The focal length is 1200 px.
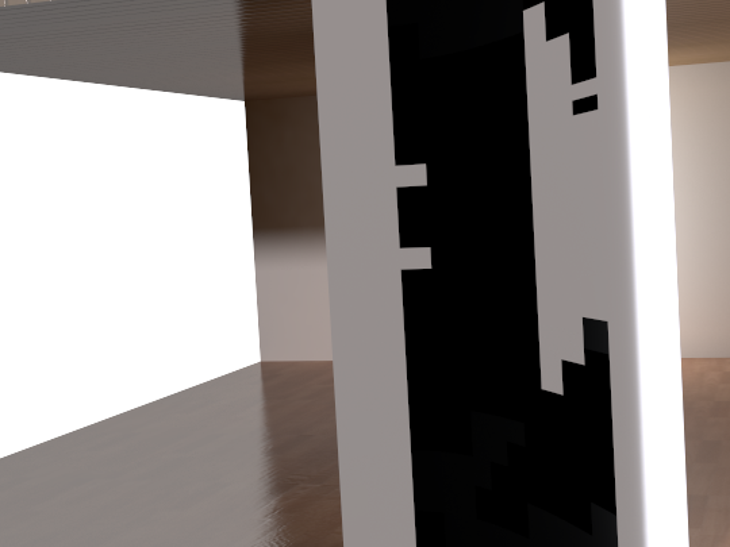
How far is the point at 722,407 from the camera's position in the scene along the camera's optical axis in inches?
342

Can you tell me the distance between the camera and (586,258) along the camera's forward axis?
16.2 feet

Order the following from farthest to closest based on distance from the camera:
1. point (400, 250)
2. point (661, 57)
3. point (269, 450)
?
point (269, 450)
point (400, 250)
point (661, 57)

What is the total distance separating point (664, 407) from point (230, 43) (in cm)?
398

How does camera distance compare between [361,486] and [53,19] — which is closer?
[361,486]

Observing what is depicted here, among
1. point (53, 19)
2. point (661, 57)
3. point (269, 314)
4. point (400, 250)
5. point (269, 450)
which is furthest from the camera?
point (269, 314)

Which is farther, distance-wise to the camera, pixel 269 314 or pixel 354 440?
pixel 269 314

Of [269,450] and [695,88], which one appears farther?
[695,88]

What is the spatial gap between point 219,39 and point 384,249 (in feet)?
8.98

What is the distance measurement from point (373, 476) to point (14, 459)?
12.8ft

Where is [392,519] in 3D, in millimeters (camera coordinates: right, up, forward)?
(123, -1088, 5323)

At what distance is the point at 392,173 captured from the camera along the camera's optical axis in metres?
5.18

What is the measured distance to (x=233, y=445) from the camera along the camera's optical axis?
8405 millimetres

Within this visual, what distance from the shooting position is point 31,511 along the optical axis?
6917mm

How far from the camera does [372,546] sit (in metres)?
5.37

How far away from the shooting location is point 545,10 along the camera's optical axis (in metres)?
4.90

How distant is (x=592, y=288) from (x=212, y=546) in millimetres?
2387

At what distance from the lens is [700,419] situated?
27.3 feet

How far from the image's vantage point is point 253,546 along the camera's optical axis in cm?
596

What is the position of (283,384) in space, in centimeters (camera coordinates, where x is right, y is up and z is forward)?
(-74, -101, 1094)

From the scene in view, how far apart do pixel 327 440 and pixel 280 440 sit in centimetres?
35

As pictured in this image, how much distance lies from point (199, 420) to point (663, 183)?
5417 millimetres

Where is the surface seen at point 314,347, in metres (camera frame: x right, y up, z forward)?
(-0.52, -0.76, 12.32)
